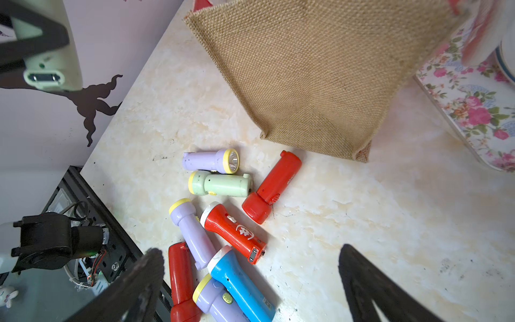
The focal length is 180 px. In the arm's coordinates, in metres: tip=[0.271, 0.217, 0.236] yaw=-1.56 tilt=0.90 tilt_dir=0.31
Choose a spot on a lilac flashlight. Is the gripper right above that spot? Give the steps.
Lilac flashlight: pixel (222, 161)
Where the gripper would land: (301, 241)
Offset right in the image ≈ -0.124 m
Offset up in the image ≈ 0.125 m
Image right, in the arm's axes = (cos(yaw), sin(yaw)) = (cos(-1.56), sin(-1.56)) = (0.011, -1.000)
Image up, in the arm's axes = (-sin(yaw), cos(yaw)) = (1.000, 0.011)
Move = offset right * image right + offset up * image up = -0.124 * (0.011, -1.000) + 0.125 * (1.000, 0.011) = (0.124, 0.125) m
Goal = tip + move = (0.271, 0.217) + (0.124, 0.125) = (0.395, 0.342) m
Distance to move = sqrt(0.124^2 + 0.125^2) = 0.176 m
Lined up (within 0.02 m)? 0.176 >= 0.02, so no
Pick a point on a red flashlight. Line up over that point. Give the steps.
Red flashlight: pixel (260, 200)
Where the gripper would land: (301, 241)
Offset right in the image ≈ -0.054 m
Offset up in the image ≈ 0.058 m
Image right, in the arm's axes = (cos(yaw), sin(yaw)) = (cos(-1.56), sin(-1.56)) = (0.011, -1.000)
Image up, in the arm's axes = (-sin(yaw), cos(yaw)) = (1.000, 0.011)
Move = offset right * image right + offset up * image up = -0.054 * (0.011, -1.000) + 0.058 * (1.000, 0.011) = (0.057, 0.055) m
Goal = tip + move = (0.271, 0.217) + (0.057, 0.055) = (0.328, 0.272) m
Distance to move = sqrt(0.057^2 + 0.055^2) = 0.079 m
Lined up to begin with (within 0.02 m)? 0.079 >= 0.02, so no
